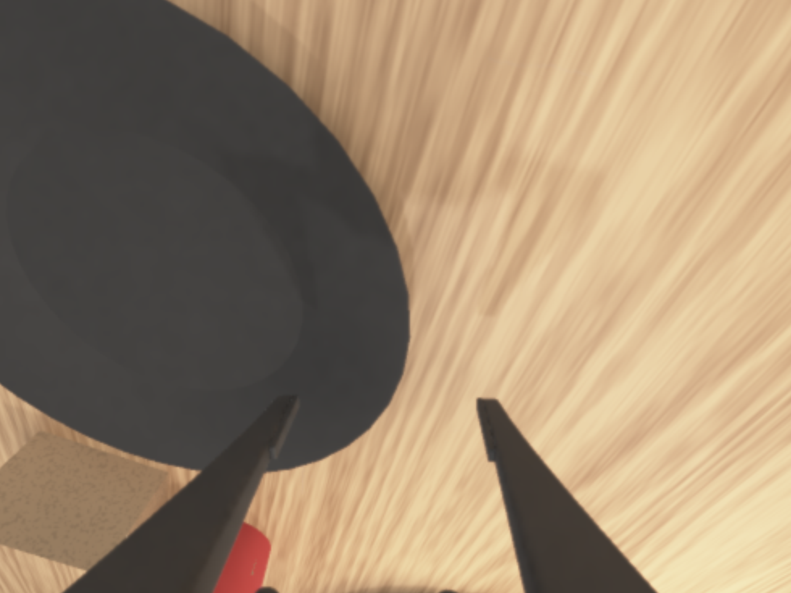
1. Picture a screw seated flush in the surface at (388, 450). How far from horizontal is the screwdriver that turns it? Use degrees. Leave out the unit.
90
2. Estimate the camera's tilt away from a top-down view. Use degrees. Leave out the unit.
35
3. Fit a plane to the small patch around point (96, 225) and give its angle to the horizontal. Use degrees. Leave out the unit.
0
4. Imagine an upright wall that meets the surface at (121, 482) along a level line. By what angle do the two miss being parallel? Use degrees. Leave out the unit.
0
